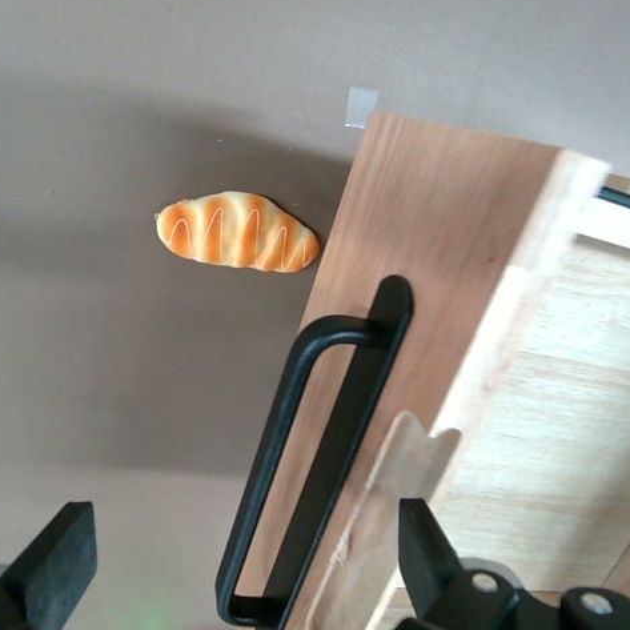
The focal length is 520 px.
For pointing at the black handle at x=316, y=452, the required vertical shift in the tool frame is down.
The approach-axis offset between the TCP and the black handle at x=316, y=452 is 79 mm.
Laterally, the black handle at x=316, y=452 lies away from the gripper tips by 29 mm right.
